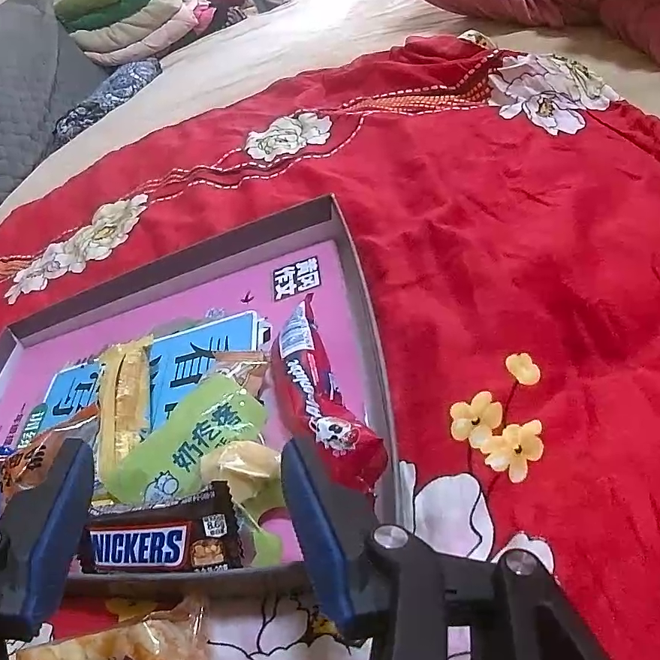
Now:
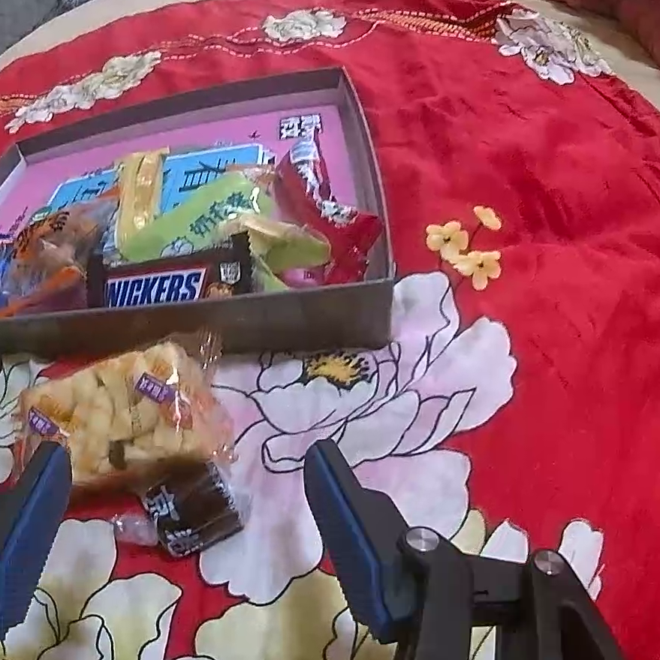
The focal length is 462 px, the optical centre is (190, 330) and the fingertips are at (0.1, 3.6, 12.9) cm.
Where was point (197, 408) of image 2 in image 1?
out of view
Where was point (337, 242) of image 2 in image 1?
[338, 472]
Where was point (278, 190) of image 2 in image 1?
[270, 394]
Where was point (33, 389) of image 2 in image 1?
[27, 651]
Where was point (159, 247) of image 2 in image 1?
[142, 485]
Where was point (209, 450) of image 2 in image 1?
out of view
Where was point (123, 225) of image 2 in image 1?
[105, 454]
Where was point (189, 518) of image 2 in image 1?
out of view
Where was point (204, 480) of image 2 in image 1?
out of view
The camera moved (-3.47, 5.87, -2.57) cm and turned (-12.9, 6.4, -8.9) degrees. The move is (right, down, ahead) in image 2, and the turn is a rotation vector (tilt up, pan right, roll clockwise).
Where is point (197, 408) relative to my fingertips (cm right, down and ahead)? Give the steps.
In image 1: out of view, so can't triangulate
Estimated depth ~ 16.4 cm
Right of the camera = (x - centre x) * depth / focal length = (197 - 190) * 16.4 / 462 = 0.2 cm
Down from the camera = (y - centre y) * depth / focal length = (408 - 330) * 16.4 / 462 = 2.8 cm
Offset = (right, down, depth) - fingertips = (0.2, 2.8, 16.4) - (0.1, 3.6, 12.9) = (0.1, -0.8, 3.5) cm
Between the fingers? no
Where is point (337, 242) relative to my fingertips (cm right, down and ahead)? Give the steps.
In image 1: (338, 472)
Lens distortion: too large to triangulate
Estimated depth ~ 18.6 cm
Right of the camera ~ 6.2 cm
Down from the camera ~ -3.7 cm
Offset = (right, down, depth) - fingertips = (6.2, -3.7, 18.6) - (0.1, 3.6, 12.9) = (6.1, -7.3, 5.7) cm
Between the fingers? no
